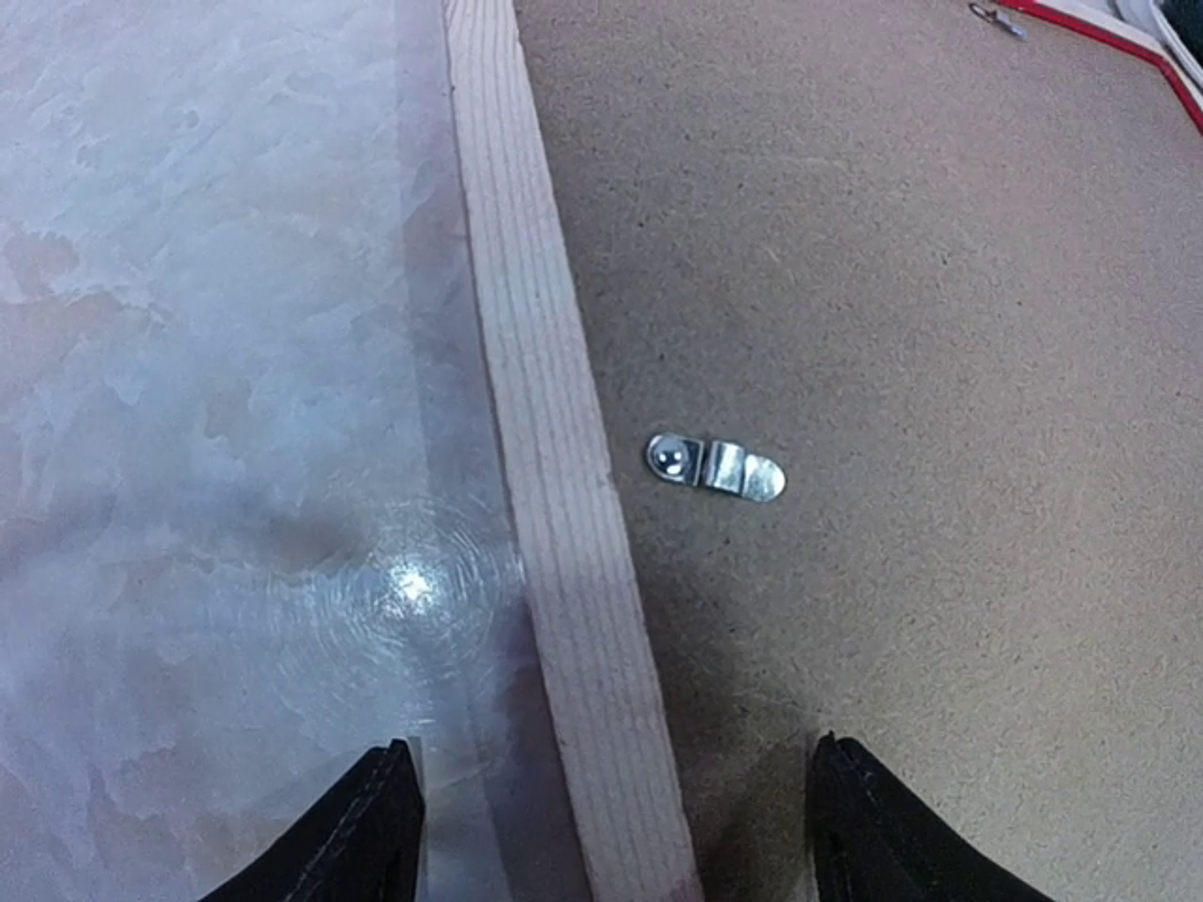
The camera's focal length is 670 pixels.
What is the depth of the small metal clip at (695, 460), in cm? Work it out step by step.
Actual size ≈ 2.4 cm
Opposite edges: (646, 450), (784, 480)
Size in pixels = √((784 - 646)² + (480 - 450)²) = 141 px
Distance = focal length · actual size / size in pixels = 670 · 2.4 / 141 = 11.4 cm
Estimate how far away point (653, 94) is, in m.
0.130
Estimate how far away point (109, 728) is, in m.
0.090
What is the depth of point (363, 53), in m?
0.139
